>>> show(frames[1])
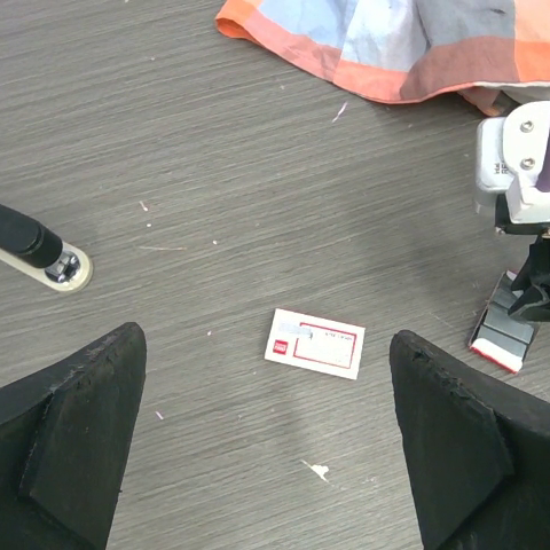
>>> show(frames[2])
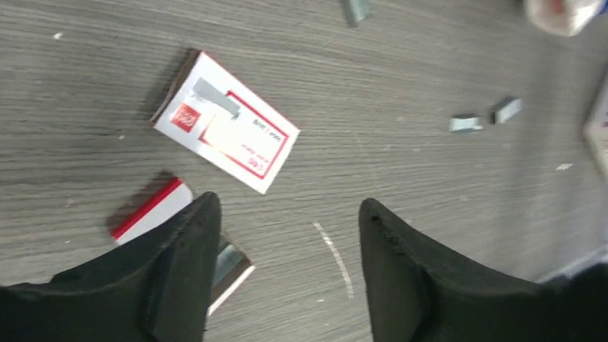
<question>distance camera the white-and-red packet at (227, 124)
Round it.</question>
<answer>19 centimetres.</answer>
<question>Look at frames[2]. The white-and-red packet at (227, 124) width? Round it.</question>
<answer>4 centimetres.</answer>
